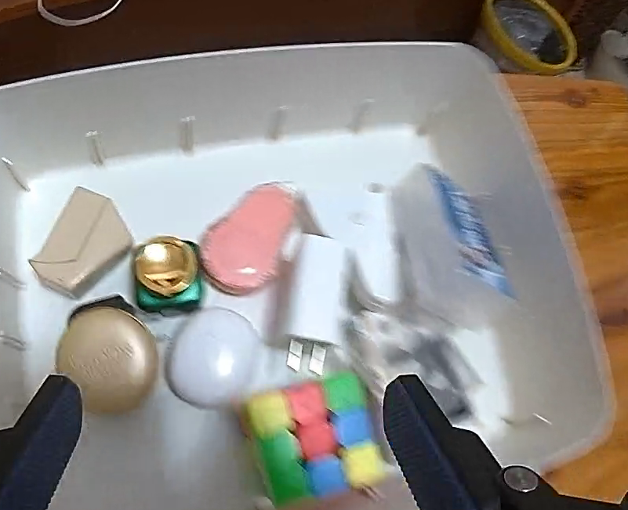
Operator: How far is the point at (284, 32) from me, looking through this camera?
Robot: 38.3 in
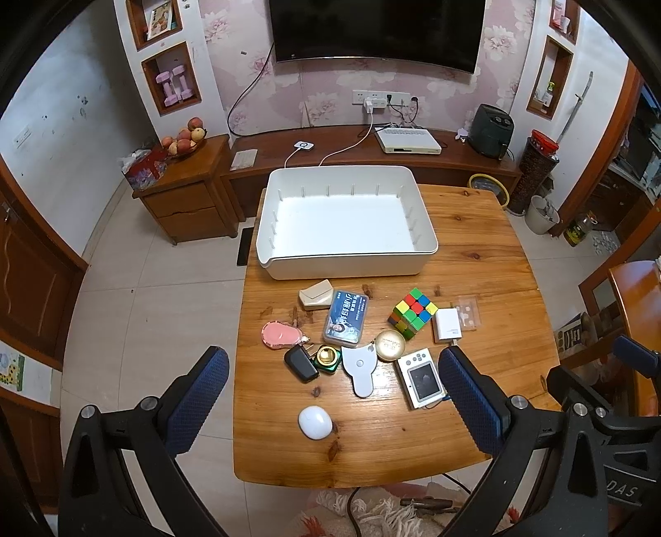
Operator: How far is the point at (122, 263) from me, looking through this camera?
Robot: 50.1 in
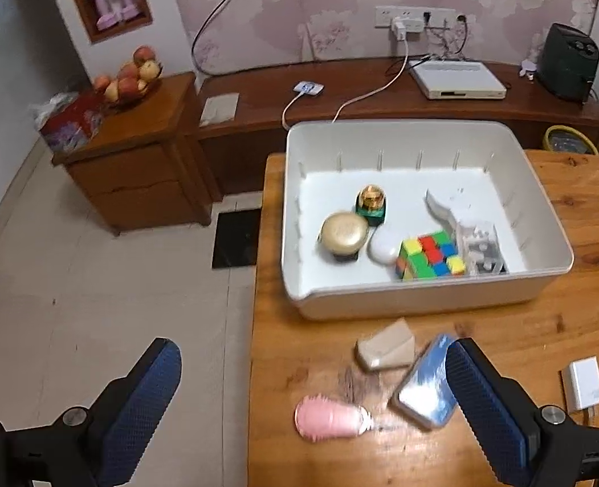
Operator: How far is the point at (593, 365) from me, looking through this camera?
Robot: 10.3 in
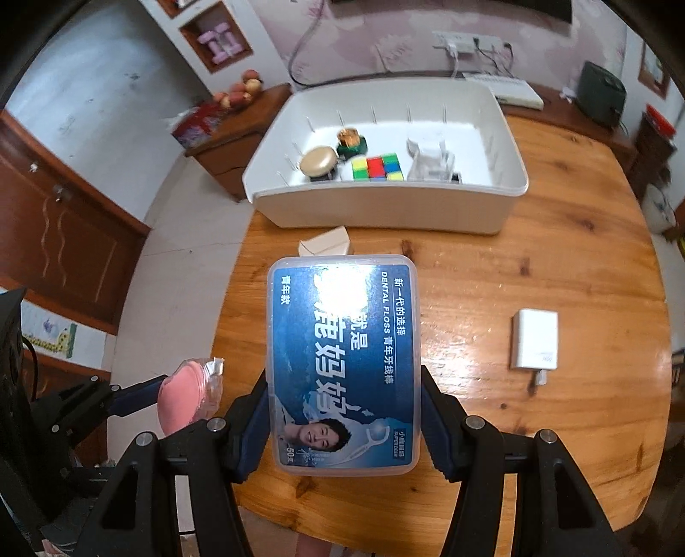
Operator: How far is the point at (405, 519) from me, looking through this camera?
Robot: 7.4 in
